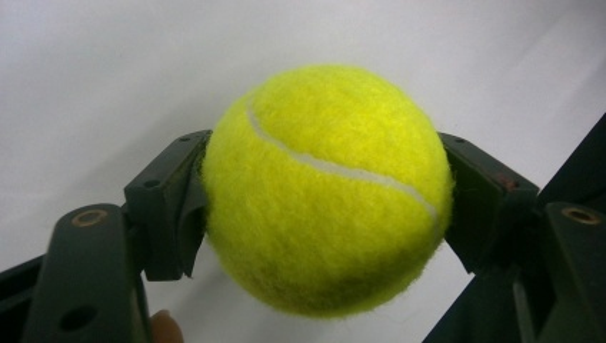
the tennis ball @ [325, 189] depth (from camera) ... 6 centimeters.
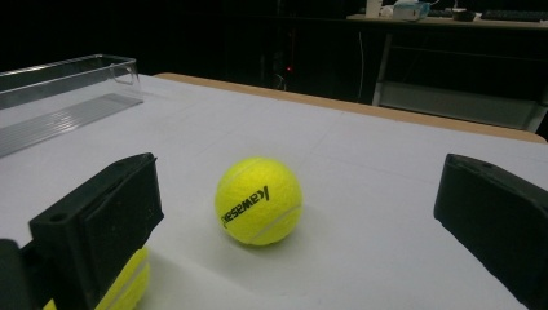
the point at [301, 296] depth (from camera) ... 18 centimeters.
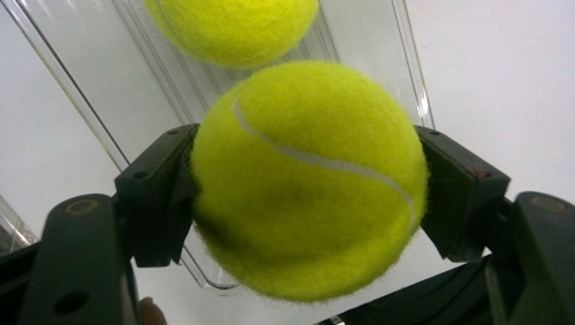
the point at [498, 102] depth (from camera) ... 18 centimeters.
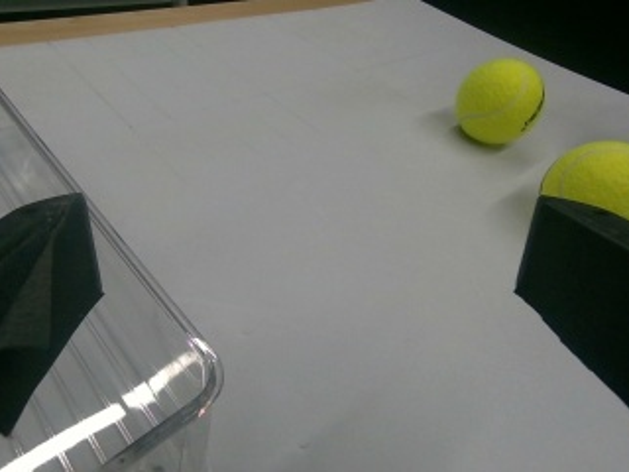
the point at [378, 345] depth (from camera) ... 21 centimeters.
